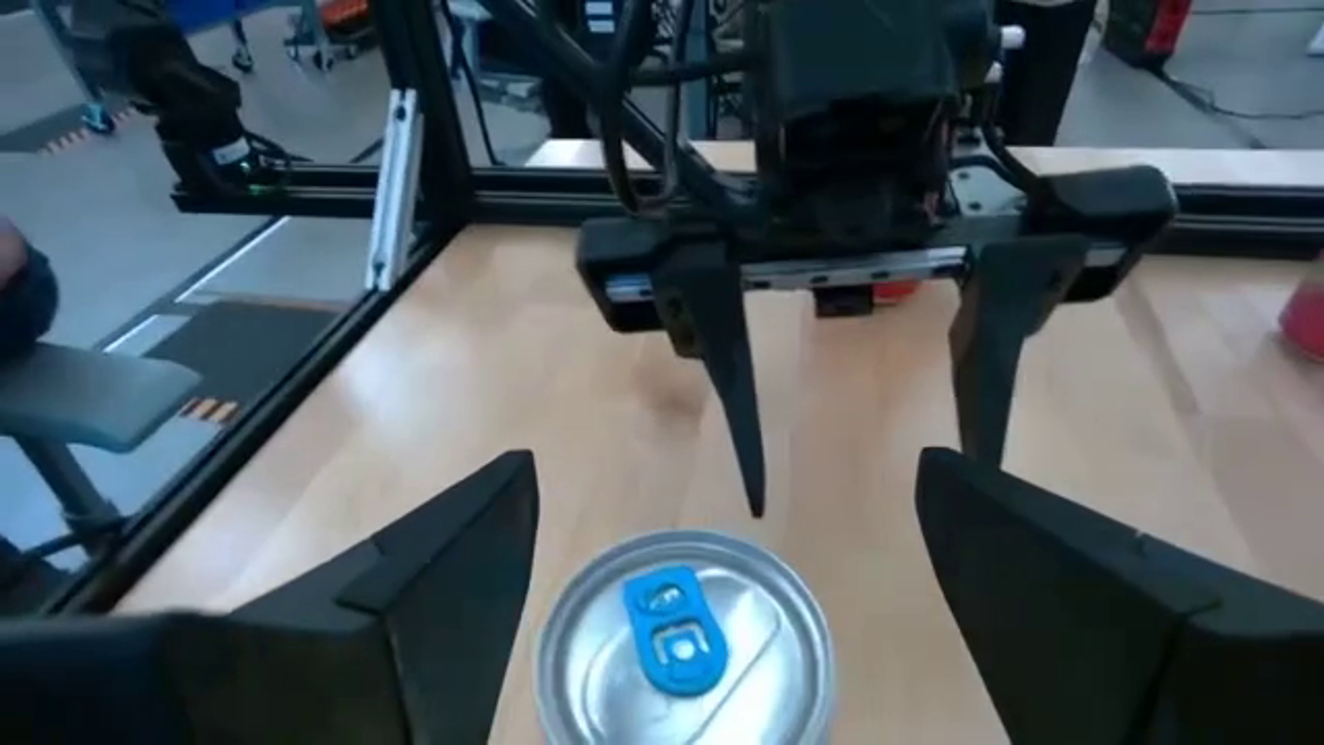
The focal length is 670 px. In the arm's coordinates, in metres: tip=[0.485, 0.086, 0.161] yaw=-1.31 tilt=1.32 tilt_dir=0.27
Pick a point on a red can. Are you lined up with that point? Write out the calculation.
Red can: at (1304, 313)
Where the gripper would land if lowered straight down: (725, 589)
Gap right in the image ≈ 0.323 m
Gap up in the image ≈ 0.221 m
Image right, in the arm's axes = (cos(yaw), sin(yaw)) = (cos(-1.31), sin(-1.31)) = (0.258, -0.966)
Image up, in the arm's axes = (-sin(yaw), cos(yaw)) = (0.966, 0.258)
Move = gap right × image right + gap up × image up = 0.323 × (0.258, -0.966) + 0.221 × (0.966, 0.258) = (0.297, -0.255) m
Target = tip + move = (0.485, 0.086) + (0.297, -0.255) = (0.782, -0.169) m
Length of the move = √(0.297² + (-0.255)²) = 0.391 m
Lined up (within 0.02 m)? 0.391 ≥ 0.02, so no
